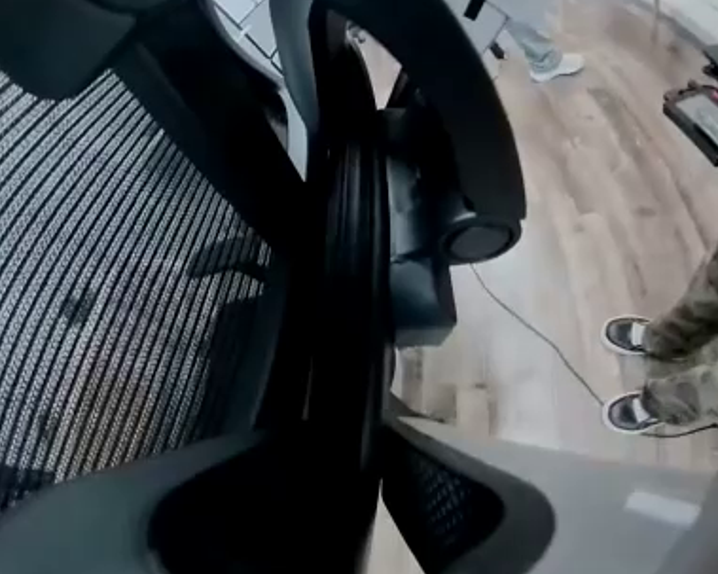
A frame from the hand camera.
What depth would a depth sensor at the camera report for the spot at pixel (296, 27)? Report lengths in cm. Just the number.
10.0

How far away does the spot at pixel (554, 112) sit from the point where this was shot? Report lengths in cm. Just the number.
102.5

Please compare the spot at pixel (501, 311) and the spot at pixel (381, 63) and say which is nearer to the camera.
spot at pixel (501, 311)

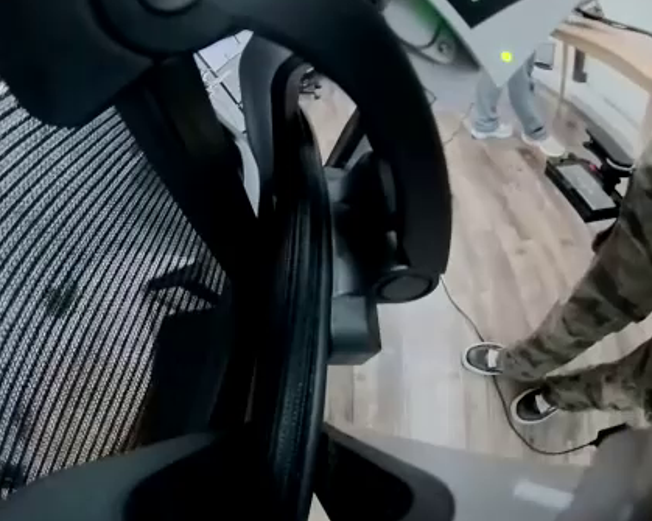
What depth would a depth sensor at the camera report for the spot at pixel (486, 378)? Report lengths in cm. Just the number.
71.3

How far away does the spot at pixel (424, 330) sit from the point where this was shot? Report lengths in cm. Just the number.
88.6

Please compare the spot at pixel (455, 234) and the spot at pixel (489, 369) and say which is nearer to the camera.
spot at pixel (489, 369)

